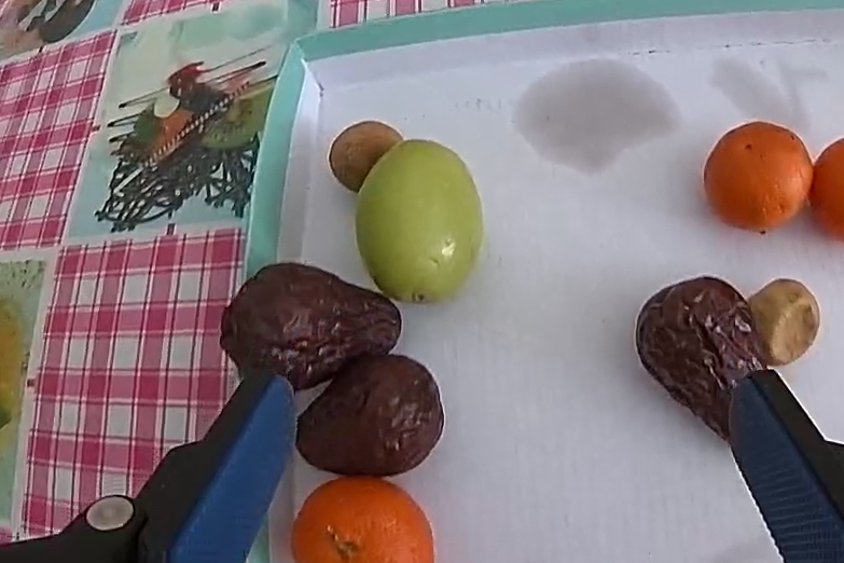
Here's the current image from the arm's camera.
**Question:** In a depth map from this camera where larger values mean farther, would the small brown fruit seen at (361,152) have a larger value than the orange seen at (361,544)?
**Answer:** Yes.

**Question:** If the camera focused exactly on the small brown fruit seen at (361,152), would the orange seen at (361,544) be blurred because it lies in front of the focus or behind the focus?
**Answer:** In front of the focus.

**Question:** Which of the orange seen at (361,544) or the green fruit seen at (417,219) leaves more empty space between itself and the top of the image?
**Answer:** The orange.

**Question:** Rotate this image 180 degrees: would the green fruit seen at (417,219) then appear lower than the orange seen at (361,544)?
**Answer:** Yes.

